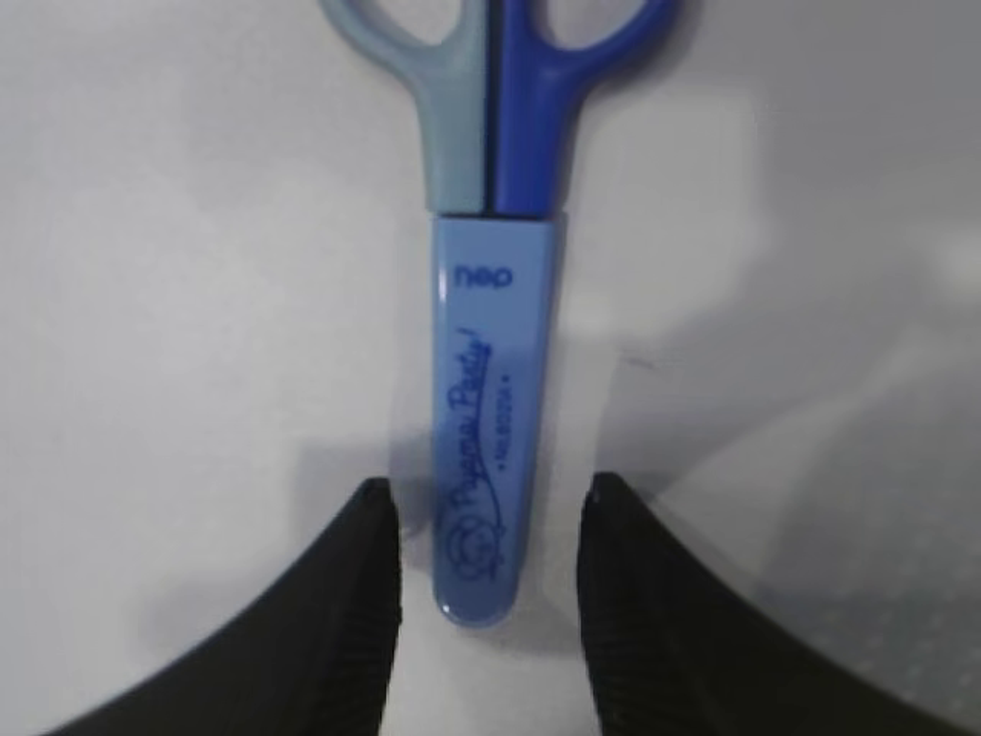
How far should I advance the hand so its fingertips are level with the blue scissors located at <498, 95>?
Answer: 1.6cm.
